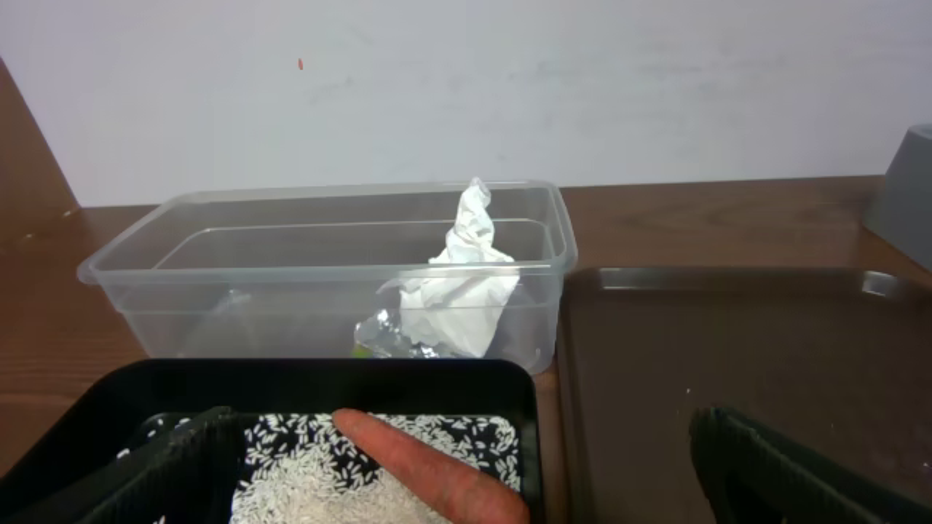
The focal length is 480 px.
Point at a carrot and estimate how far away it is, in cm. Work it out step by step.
Pixel: (455, 488)
Endpoints: (417, 494), (439, 452)
Apparent size = sqrt((439 - 417)^2 + (494 - 452)^2) = 47 px
Actual size ≈ 2.3 cm
Distance = focal length * actual size / apparent size = 480 * 2.3 / 47 = 23.5 cm
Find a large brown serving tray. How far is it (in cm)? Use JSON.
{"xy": [797, 347], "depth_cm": 34.4}
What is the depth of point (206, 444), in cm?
8.2
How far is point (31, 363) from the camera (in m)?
0.378
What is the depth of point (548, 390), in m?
0.317
